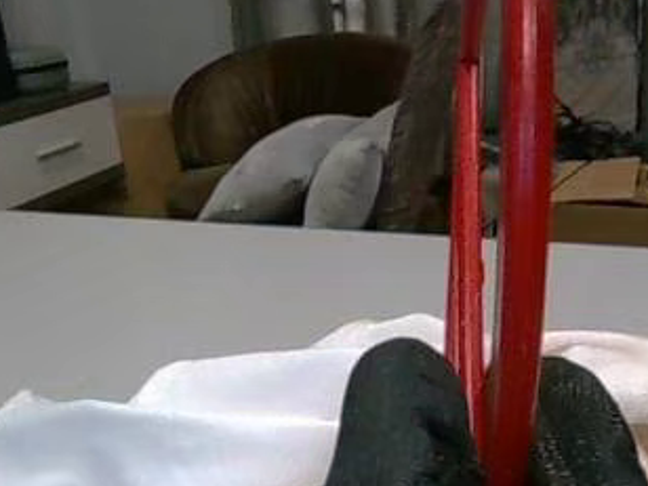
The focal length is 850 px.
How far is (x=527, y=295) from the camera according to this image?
6.9cm

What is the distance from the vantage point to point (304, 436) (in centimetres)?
23.6

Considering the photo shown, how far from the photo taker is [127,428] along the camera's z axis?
248 mm

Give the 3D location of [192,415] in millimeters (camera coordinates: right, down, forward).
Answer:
(-38, 51, 246)

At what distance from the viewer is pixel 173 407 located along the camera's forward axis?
0.25 metres

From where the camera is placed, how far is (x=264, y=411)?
0.818 feet

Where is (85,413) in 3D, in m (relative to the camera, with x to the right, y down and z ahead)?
(-0.070, 0.051, 0.252)

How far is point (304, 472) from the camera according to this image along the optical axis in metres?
0.23

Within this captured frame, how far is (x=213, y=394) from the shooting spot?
0.26 metres

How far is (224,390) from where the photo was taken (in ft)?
0.85

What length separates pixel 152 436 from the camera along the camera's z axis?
0.804 feet
